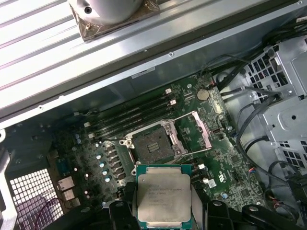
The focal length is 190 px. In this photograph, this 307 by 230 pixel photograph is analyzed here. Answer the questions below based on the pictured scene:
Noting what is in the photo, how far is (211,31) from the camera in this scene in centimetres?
18.6

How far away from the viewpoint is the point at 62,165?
32.2cm

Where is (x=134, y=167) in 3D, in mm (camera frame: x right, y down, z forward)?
(-30, 86, 325)

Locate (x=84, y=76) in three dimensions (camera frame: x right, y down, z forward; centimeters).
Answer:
(-6.7, -4.0, 18.5)

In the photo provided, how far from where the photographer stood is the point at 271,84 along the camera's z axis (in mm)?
290

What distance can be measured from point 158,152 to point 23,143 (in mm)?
194

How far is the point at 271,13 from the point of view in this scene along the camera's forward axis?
184mm

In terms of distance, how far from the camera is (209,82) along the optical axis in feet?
1.093

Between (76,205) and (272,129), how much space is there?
31.2cm

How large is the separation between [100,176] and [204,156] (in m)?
0.182

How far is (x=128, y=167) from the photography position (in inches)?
12.84

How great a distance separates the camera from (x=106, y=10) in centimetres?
32.4

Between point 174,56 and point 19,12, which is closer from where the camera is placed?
point 174,56

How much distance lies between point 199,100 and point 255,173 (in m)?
0.157

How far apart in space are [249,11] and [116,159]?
0.273 meters

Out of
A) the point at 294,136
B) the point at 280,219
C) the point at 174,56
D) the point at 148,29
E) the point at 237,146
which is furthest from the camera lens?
the point at 148,29

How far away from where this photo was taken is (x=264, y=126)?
0.255 m

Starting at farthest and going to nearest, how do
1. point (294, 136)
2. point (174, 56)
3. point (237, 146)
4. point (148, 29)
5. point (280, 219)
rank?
1. point (148, 29)
2. point (237, 146)
3. point (294, 136)
4. point (174, 56)
5. point (280, 219)

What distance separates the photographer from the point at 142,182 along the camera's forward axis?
15.3 cm

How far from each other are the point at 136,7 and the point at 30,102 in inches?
10.36

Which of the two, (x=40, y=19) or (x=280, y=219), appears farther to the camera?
(x=40, y=19)

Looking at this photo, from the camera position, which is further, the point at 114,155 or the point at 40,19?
the point at 40,19

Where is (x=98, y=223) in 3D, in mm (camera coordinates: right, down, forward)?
(-29, 57, 102)
